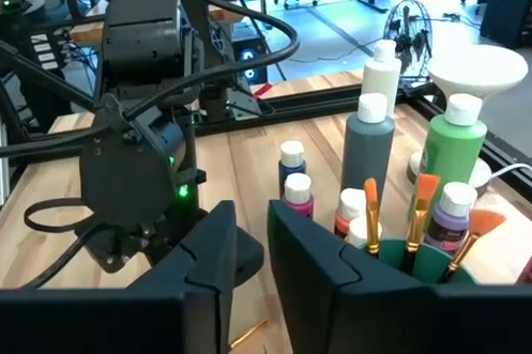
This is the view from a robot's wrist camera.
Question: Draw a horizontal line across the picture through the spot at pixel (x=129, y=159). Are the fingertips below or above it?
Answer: below

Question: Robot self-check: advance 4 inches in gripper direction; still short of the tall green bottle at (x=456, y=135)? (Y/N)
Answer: Y

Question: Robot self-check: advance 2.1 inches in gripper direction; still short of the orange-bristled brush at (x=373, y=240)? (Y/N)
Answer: Y

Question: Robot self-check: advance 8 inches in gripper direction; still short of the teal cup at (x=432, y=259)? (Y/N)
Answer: N

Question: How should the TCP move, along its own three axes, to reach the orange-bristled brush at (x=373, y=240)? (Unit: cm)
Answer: right: 10.1 centimetres, down: 9.5 centimetres, forward: 12.9 centimetres

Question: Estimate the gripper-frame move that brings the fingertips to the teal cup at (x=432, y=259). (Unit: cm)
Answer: right: 14.2 centimetres, down: 10.3 centimetres, forward: 11.6 centimetres

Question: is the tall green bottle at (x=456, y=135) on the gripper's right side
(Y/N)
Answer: Y

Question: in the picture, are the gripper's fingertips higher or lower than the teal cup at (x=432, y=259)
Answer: higher

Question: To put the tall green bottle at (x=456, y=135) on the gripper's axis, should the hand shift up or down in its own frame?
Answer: down

